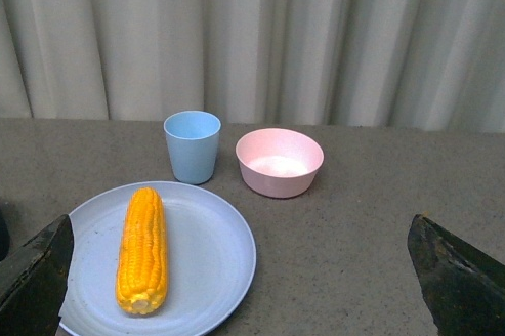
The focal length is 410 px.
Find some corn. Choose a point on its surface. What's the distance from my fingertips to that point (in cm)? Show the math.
Where the fingertips would meet: pixel (231, 225), depth ~ 10.0 cm
Corn: pixel (140, 288), depth ~ 36.8 cm
Ahead = object depth - fingertip depth = 36.8 - 10.0 = 26.8 cm
Right of the fingertips ~ -6.1 cm
Down from the fingertips ~ 11.7 cm
Straight-line distance = sqrt(ahead**2 + right**2 + down**2) = sqrt(26.8**2 + (-6.1)**2 + 11.7**2) = 29.9 cm
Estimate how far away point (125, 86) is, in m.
0.712
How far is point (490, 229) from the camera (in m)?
0.490
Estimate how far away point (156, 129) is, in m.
0.704
